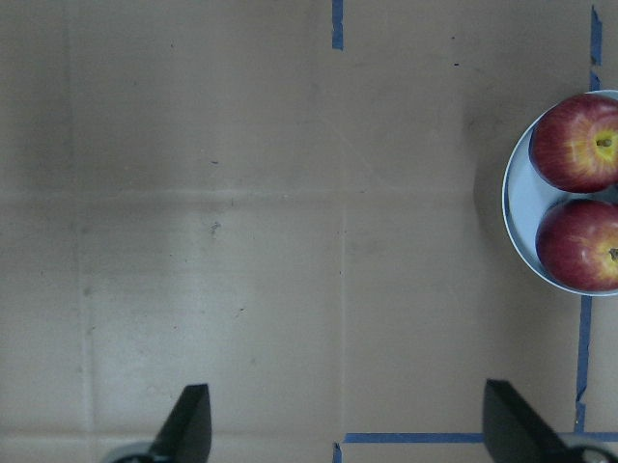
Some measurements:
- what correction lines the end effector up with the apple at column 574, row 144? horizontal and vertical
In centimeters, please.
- right by 18.9 centimetres / up by 10.8 centimetres
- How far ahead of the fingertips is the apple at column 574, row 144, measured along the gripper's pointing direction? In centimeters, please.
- roughly 19.2 centimetres
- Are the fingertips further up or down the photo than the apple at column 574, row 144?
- down
